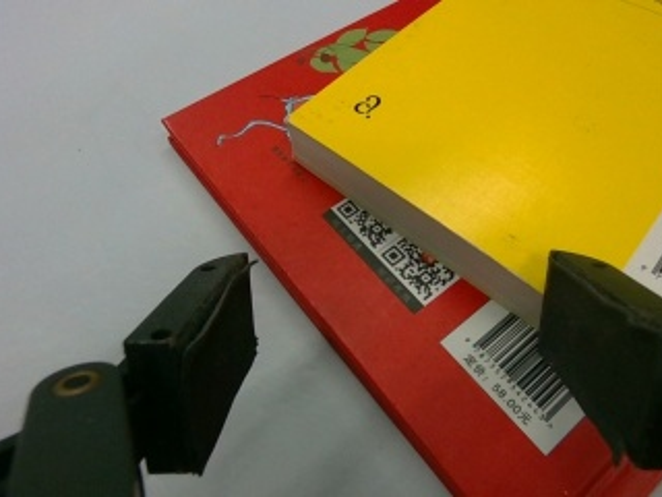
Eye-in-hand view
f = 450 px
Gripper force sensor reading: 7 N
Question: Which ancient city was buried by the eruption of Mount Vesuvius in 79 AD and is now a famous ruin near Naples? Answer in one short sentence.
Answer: The city was Pompeii.

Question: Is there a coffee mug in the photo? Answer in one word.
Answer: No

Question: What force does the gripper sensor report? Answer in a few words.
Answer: 7 N

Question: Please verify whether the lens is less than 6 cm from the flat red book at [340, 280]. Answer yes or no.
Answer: no

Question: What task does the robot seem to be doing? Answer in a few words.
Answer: Picking up a book

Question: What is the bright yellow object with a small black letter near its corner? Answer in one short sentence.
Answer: It is a yellow paperback book.

